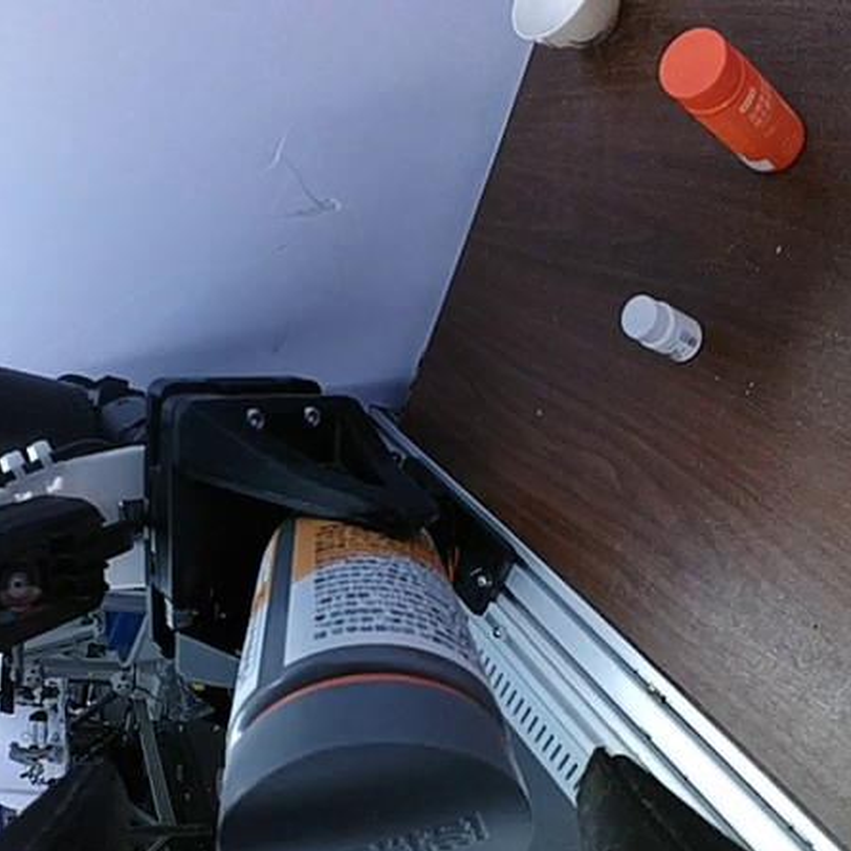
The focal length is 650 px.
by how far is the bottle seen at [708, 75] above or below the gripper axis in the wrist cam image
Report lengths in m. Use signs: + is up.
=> 0.171
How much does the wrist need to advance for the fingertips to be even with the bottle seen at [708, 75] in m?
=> 0.289
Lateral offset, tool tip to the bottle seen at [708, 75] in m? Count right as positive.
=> 0.208
